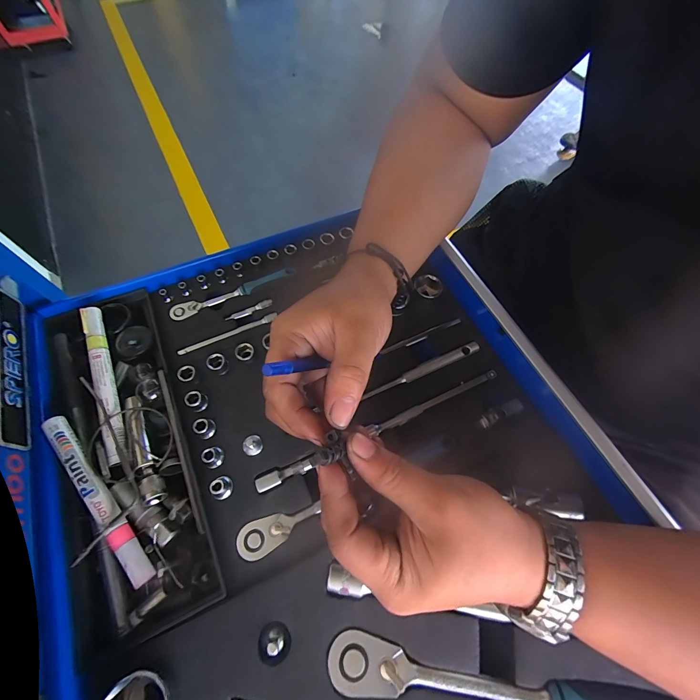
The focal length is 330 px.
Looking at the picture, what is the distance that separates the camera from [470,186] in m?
0.314

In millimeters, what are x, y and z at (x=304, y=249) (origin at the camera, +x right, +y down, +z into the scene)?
(-49, -111, 360)

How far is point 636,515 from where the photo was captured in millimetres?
248

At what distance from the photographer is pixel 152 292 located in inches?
13.39

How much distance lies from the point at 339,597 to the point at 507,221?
0.441m

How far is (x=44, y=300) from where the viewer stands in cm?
31.3

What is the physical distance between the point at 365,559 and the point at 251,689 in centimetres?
13.9

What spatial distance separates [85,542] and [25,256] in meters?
1.622

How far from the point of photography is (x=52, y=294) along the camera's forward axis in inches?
12.58

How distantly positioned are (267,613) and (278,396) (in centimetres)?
15.8

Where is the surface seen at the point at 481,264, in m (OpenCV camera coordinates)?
(0.169, -0.110, 0.422)

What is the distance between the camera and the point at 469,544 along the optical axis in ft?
0.536

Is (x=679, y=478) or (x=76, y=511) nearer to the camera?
(x=76, y=511)

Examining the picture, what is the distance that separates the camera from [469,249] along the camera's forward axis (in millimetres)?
443

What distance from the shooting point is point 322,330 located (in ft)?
0.673

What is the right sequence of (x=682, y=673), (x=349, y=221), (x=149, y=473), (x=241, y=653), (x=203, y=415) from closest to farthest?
1. (x=682, y=673)
2. (x=241, y=653)
3. (x=149, y=473)
4. (x=203, y=415)
5. (x=349, y=221)

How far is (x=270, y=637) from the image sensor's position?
22.0cm

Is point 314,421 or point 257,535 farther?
point 257,535

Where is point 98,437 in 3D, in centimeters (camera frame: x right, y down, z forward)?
(-19.8, 6.9, 25.8)

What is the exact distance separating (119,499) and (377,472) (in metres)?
0.207

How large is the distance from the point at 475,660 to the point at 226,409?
257 mm

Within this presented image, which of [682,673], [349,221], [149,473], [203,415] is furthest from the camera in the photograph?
[349,221]

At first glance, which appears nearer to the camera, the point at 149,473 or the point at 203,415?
the point at 149,473
